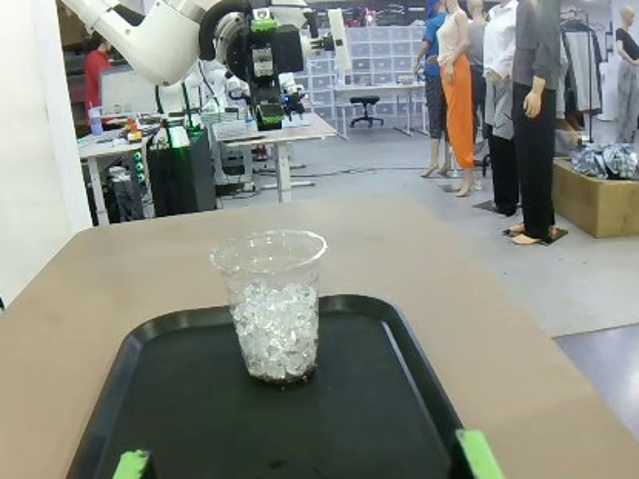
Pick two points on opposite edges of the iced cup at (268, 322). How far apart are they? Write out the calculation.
Real span ≈ 11.4 cm
Opposite edges: (268, 231), (268, 382)
Span in the image = 382 − 231 = 151 px
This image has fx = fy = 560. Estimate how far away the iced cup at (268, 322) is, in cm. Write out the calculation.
Depth = focal length × real span ÷ span in the image = 560 × 11.4 ÷ 151 = 42.3 cm
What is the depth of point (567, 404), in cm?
33.5
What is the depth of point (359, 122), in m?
5.566
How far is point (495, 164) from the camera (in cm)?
367.5
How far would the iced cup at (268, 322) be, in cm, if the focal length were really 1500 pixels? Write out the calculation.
Depth = focal length × real span ÷ span in the image = 1500 × 11.4 ÷ 151 = 113.2 cm
